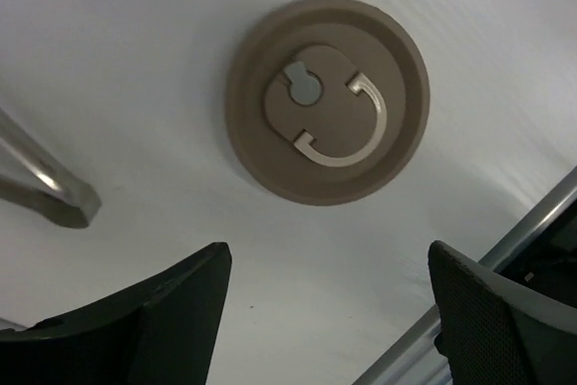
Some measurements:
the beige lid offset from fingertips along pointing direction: 10.0 cm
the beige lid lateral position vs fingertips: 0.1 cm right
